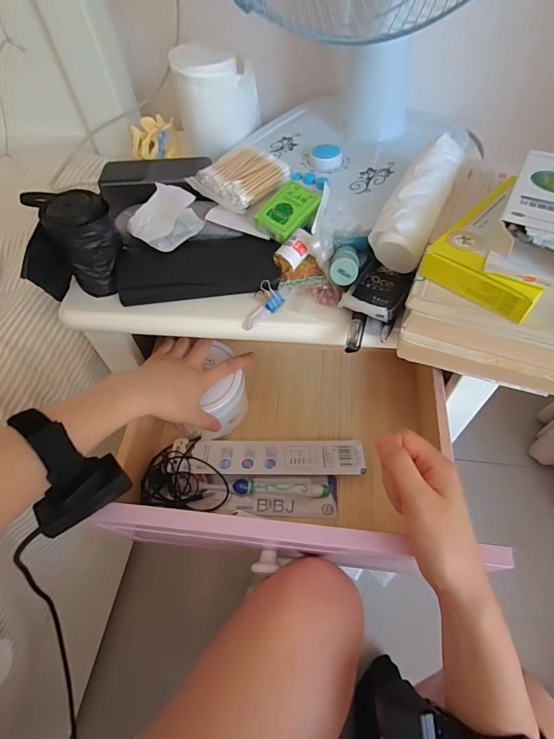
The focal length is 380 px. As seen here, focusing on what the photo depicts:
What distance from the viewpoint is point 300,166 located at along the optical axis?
449 mm

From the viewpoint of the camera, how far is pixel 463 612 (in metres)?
0.24

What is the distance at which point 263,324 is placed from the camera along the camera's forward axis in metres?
0.37

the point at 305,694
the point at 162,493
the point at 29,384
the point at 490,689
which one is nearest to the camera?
the point at 490,689

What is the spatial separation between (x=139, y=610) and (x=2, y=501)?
56.4 cm

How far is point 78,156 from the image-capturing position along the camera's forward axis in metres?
0.57

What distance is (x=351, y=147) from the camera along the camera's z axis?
48.8 cm

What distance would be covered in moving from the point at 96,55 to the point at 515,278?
0.57 m

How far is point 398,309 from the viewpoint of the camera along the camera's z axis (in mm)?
346

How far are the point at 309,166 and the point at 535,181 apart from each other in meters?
0.24

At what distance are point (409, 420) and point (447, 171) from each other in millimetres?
287

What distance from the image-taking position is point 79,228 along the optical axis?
0.34 meters

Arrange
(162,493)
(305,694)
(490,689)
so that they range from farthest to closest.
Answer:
1. (162,493)
2. (305,694)
3. (490,689)

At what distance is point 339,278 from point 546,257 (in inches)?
6.27

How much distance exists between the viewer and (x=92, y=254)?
0.36 meters

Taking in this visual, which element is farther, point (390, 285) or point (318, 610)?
point (390, 285)

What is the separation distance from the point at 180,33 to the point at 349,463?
1.932ft

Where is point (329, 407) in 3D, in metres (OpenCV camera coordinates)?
(0.073, 0.053, 0.526)

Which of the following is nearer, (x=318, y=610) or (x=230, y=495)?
(x=318, y=610)

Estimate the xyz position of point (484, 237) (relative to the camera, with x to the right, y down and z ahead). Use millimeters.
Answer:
(167, -105, 304)

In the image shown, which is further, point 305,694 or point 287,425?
point 287,425

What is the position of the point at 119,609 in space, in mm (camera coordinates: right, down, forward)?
(-276, 420, 664)

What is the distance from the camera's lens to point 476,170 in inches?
16.33
